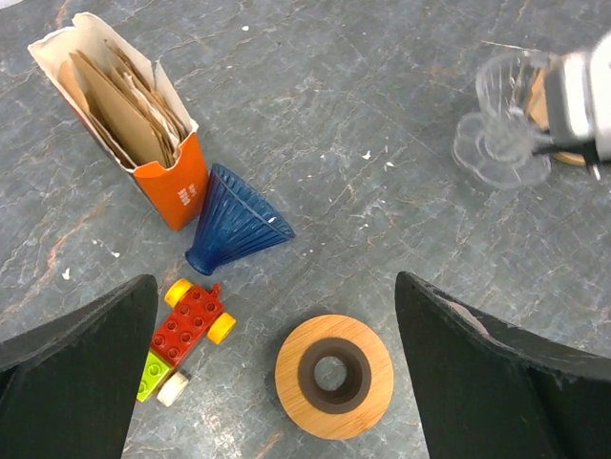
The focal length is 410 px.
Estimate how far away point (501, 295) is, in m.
0.394
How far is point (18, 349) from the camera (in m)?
0.082
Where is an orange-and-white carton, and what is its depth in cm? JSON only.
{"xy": [178, 186], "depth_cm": 31.3}
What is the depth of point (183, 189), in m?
0.325
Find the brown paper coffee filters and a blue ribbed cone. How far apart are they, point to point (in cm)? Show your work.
Brown paper coffee filters: at (121, 106), depth ≈ 32.0 cm
Blue ribbed cone: at (236, 220), depth ≈ 33.4 cm
Offset across the image ≈ 12.4 cm
Depth offset = 33.4 - 32.0 = 1.4 cm
Total distance = sqrt(offset across the image^2 + depth offset^2) = sqrt(12.4^2 + 1.4^2) = 12.5 cm
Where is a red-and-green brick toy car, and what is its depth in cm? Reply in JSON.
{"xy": [187, 335], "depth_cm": 34.5}
